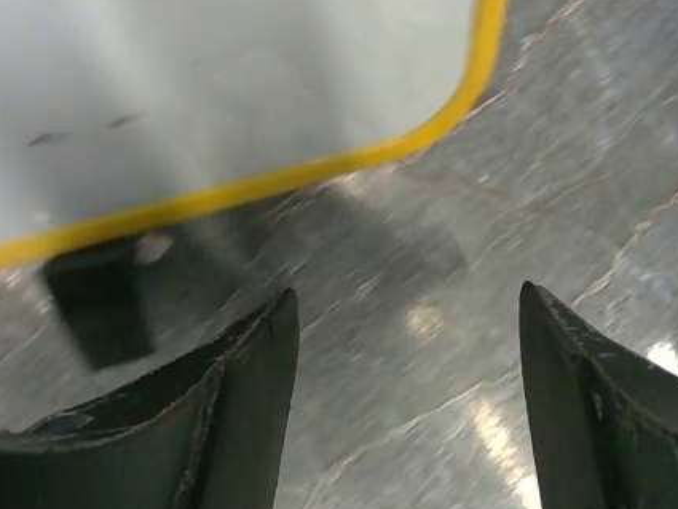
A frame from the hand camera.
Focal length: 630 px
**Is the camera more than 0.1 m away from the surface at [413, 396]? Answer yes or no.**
yes

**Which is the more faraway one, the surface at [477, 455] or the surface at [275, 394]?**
the surface at [477, 455]

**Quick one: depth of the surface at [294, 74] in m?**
0.144 m

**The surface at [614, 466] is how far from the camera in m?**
0.078 m

